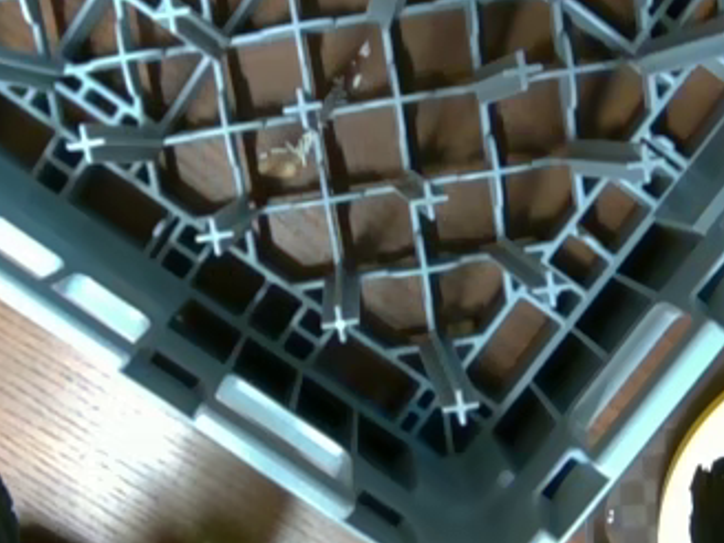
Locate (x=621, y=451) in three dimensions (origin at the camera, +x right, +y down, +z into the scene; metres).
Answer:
(0.091, 0.063, 0.256)

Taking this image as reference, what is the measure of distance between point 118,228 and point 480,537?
207mm

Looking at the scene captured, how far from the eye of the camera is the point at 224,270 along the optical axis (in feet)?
1.090

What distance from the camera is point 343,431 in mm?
310

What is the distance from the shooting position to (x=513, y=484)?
29.8 centimetres

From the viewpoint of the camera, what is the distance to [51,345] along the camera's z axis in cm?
34.9

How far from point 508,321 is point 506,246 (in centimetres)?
3.7

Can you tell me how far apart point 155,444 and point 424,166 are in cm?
19.2

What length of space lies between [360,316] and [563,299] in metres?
0.095

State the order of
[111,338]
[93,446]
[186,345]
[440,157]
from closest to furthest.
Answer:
[111,338] → [186,345] → [440,157] → [93,446]

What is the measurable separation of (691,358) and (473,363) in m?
0.113

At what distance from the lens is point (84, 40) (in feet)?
1.030

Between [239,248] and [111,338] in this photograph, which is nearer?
[111,338]

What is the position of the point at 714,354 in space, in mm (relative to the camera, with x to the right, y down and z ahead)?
(121, 28, 250)

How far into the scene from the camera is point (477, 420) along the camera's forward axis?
0.343 metres

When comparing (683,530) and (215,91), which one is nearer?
(215,91)

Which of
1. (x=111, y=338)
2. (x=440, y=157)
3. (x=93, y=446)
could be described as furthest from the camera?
(x=93, y=446)

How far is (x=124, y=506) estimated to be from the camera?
0.366m

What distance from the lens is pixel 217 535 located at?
0.370 metres

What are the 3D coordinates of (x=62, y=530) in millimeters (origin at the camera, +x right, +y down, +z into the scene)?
(-154, 134, 367)

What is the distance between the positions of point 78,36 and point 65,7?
1.4 cm

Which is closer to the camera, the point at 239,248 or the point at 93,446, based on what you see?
the point at 239,248

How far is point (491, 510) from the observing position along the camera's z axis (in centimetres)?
29.7
